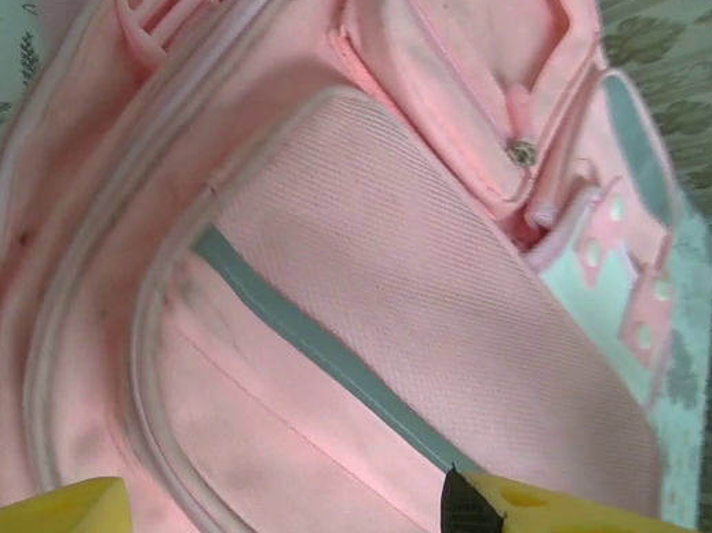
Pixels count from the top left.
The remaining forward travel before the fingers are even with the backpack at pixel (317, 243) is 8.5 cm.
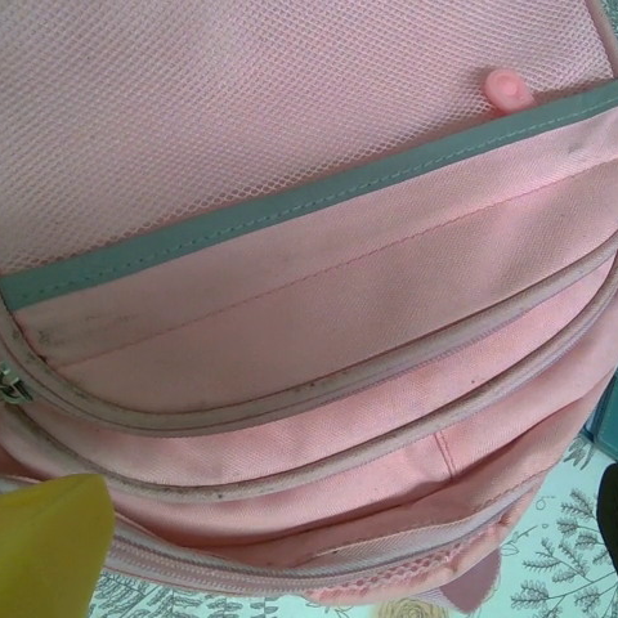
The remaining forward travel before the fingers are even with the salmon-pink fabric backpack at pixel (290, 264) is 7.7 cm.
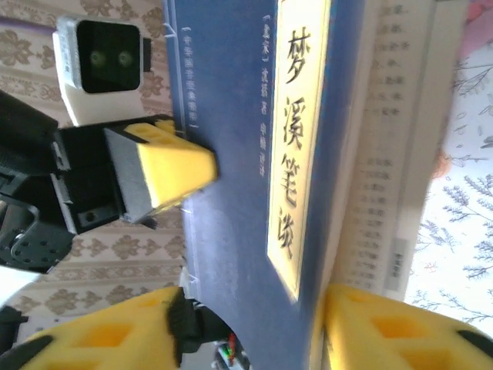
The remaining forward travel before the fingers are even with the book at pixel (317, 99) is 0.9 cm.
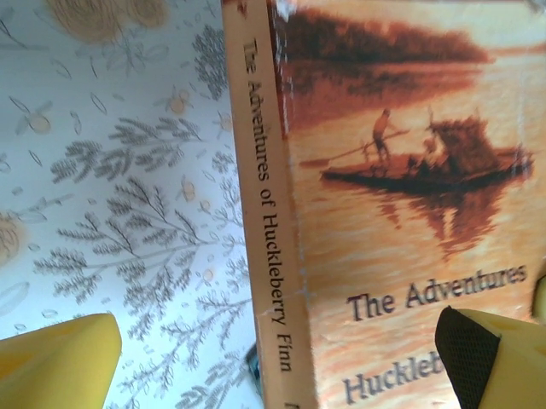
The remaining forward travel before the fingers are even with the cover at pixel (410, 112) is 4.2 cm.
